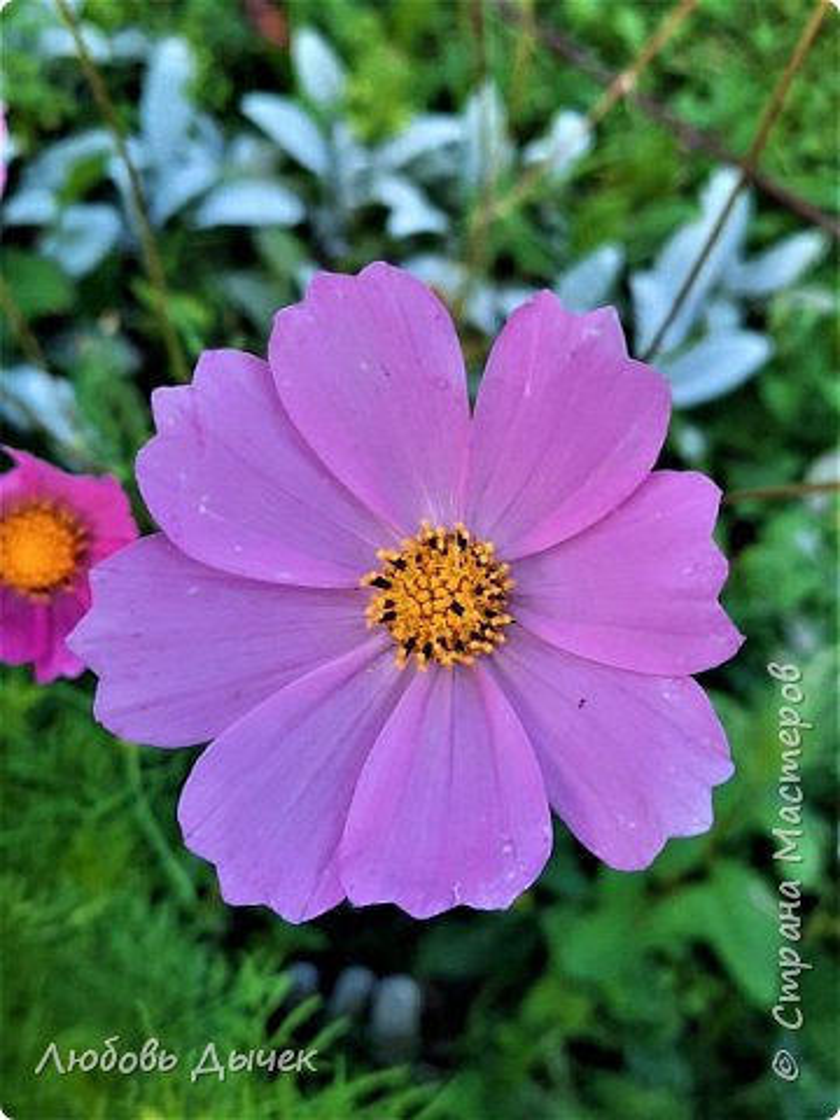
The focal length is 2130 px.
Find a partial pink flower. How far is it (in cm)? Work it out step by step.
Location: (418, 605)
Opposite edges: (157, 409), (708, 824)
Size in the image = √((708 - 157)² + (824 - 409)²) = 690 px
True size ≈ 7.3 cm
Distance = focal length · true size / size in the image = 2130 · 7.3 / 690 = 22.5 cm
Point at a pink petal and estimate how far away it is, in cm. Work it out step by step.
Location: (201, 642)
Opposite edges: (78, 652), (365, 628)
Size in the image = √((365 - 78)² + (652 - 628)²) = 288 px
True size ≈ 3.0 cm
Distance = focal length · true size / size in the image = 2130 · 3.0 / 288 = 22.2 cm
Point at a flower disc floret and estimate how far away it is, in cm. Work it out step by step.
Location: (442, 596)
Opposite edges: (376, 554), (502, 633)
Size in the image = √((502 - 376)² + (633 - 554)²) = 149 px
True size ≈ 1.7 cm
Distance = focal length · true size / size in the image = 2130 · 1.7 / 149 = 24.3 cm
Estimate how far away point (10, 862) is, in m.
0.30
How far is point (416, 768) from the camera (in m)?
0.23
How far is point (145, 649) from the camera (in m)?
0.22
